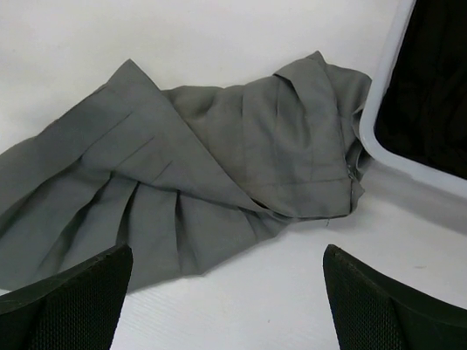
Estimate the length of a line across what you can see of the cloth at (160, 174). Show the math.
Physical size ≈ 22.0 cm
Edge pixels: (157, 88), (165, 280)
Size in pixels = √((165 - 157)² + (280 - 88)²) = 192 px
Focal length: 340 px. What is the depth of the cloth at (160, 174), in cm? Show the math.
Depth = focal length · physical size / size in pixels = 340 · 22.0 / 192 = 39.0 cm
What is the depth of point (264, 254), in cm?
41.2
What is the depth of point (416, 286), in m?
0.400
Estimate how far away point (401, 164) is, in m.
0.330
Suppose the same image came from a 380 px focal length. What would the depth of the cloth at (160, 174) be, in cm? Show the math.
Depth = focal length · physical size / size in pixels = 380 · 22.0 / 192 = 43.5 cm
